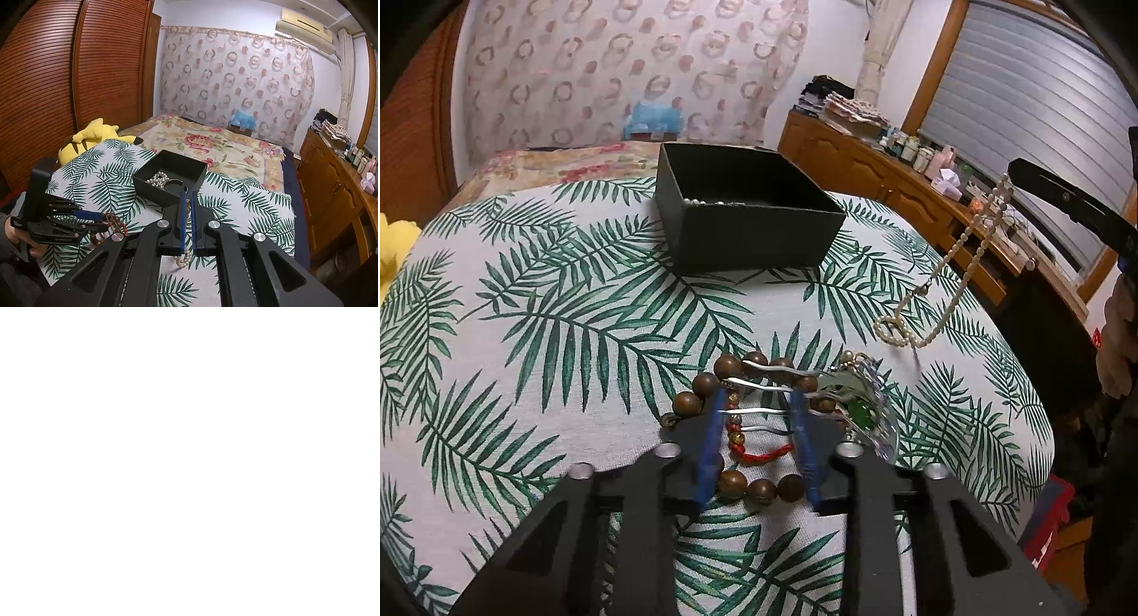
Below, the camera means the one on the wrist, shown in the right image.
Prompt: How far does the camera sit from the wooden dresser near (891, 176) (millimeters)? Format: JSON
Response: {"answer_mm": 1220}

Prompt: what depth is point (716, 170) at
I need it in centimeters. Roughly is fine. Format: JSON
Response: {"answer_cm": 26}

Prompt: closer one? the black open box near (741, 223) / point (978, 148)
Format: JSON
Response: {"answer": "black open box near (741, 223)"}

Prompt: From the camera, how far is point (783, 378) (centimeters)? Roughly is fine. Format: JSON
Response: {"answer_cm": 15}

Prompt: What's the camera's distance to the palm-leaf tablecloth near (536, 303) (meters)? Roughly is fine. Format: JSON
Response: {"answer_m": 0.15}

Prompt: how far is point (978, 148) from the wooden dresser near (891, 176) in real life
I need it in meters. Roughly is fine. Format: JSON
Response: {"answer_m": 0.67}

